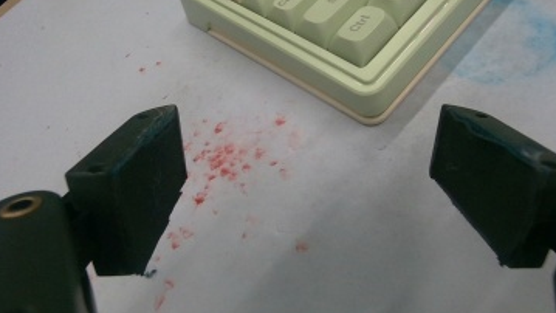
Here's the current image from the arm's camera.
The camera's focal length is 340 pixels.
How far does the keyboard lie from the point of view of this shot? Give it in millimeters. A rough figure will do.
130 millimetres
Judging by the image, how wide do you think the Ctrl key at <369, 28> is? Give it in millimeters. A rough figure will do.
22 millimetres
What's the depth of the Ctrl key at <369, 28> in this frame? Give it in millimeters. A rough figure will do.
125 millimetres
